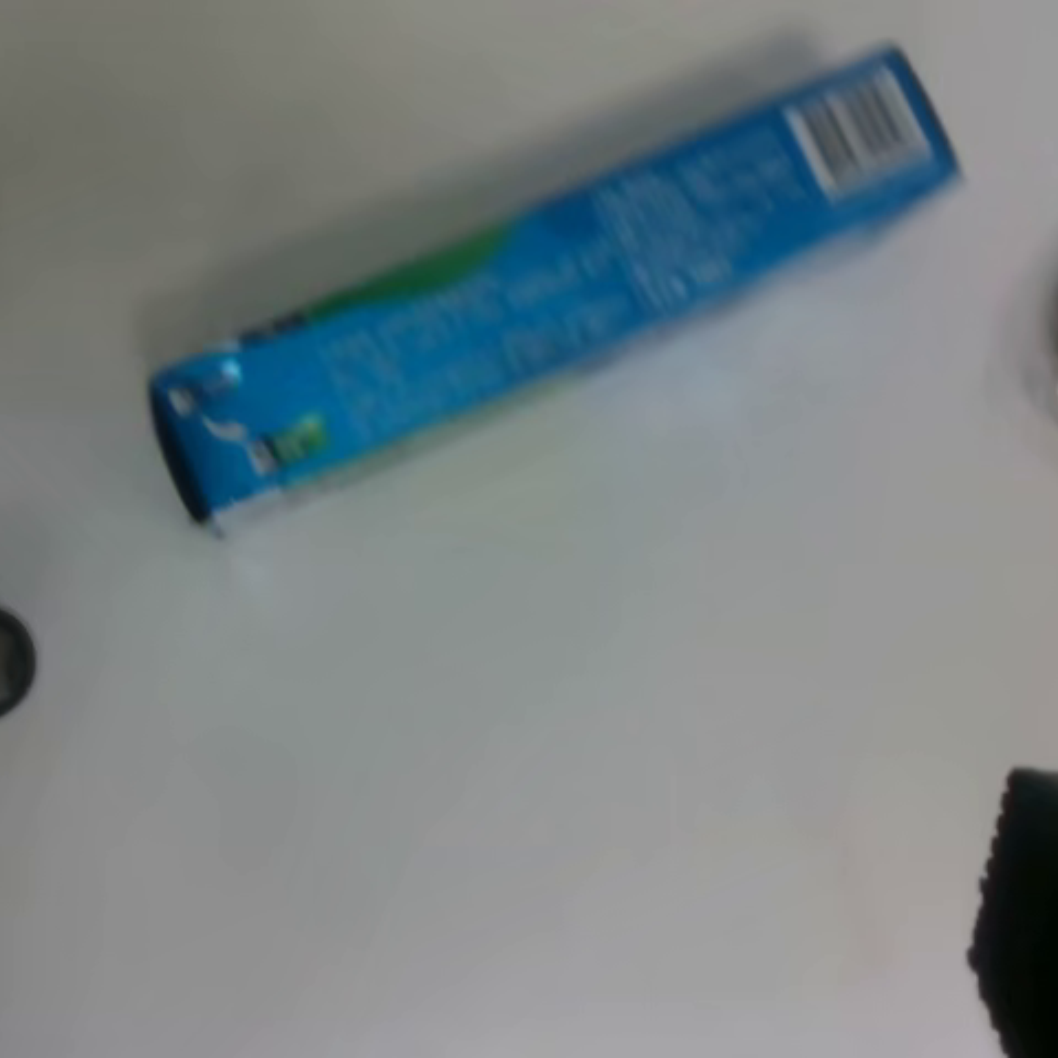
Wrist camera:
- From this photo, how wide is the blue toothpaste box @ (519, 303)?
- 4.4 cm or so.
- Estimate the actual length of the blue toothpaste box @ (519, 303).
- I make the blue toothpaste box @ (519, 303) about 23.2 cm.
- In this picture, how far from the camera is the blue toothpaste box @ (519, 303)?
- Close to 36.7 cm.
